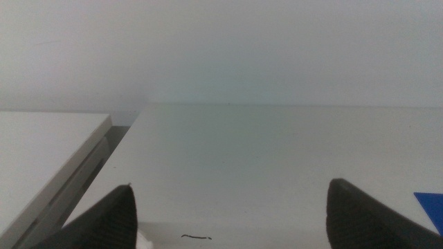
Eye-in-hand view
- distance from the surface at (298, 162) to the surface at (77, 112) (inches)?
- 19.5 inches.
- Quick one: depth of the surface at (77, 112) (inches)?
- 27.2 inches.
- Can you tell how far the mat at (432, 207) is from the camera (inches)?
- 14.7 inches.
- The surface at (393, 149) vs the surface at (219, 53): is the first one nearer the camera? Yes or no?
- Yes.
